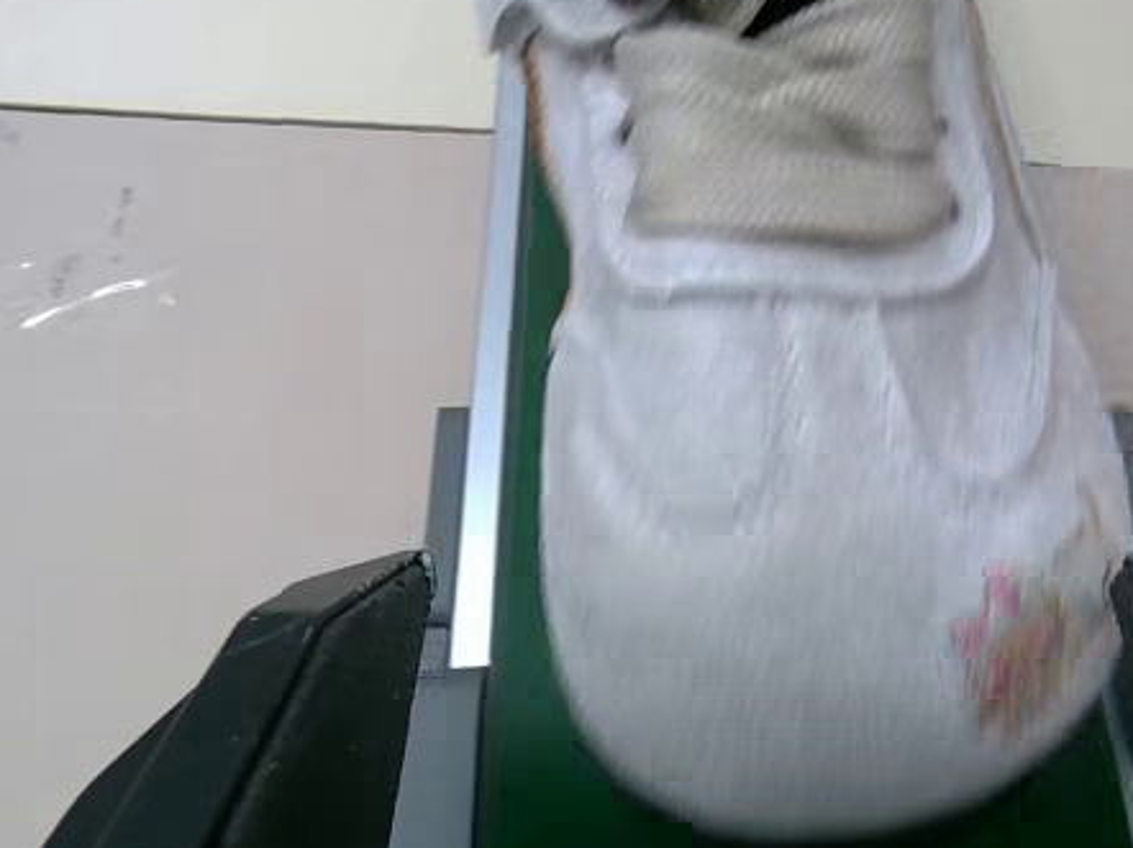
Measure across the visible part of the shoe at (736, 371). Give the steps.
Real size ≈ 6.5 cm
Edge pixels: (548, 392), (1075, 335)
Size in the image = √((1075 − 548)² + (392 − 335)²) = 530 px
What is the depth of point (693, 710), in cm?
10.1
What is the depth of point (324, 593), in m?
0.084
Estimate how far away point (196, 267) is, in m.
0.252
